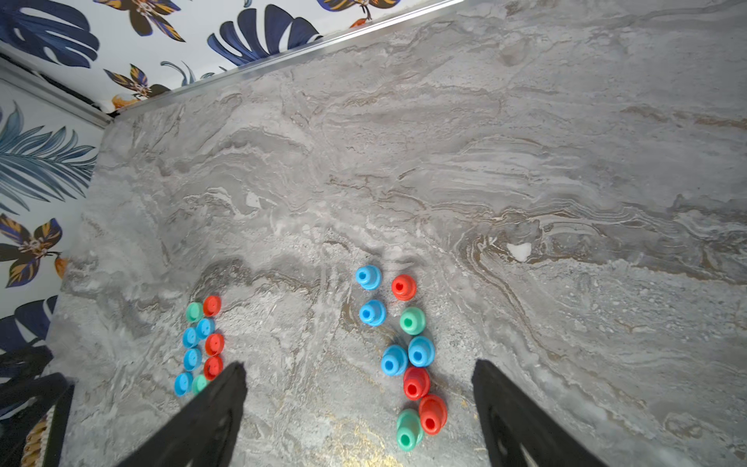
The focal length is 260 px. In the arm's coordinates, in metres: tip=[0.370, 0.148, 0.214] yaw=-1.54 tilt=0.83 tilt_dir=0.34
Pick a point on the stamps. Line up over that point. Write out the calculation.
Stamps: pixel (394, 359)
Going straight down, the gripper lands at: (421, 342)
Error right in the image ≈ -0.025 m
Error up in the image ≈ -0.014 m
Image right, in the arm's axes = (cos(yaw), sin(yaw)) = (cos(-1.54), sin(-1.54)) = (0.031, -1.000)
Image up, in the arm's axes = (-sin(yaw), cos(yaw)) = (1.000, 0.031)
Move = error right · image right + error up · image up = -0.025 · (0.031, -1.000) + (-0.014) · (1.000, 0.031) = (-0.015, 0.025) m
Goal = tip + move = (0.370, 0.148) + (-0.015, 0.025) = (0.355, 0.173) m
Distance to move = √((-0.015)² + 0.025²) = 0.029 m
Lined up already (within 0.02 m)? 0.029 ≥ 0.02, so no
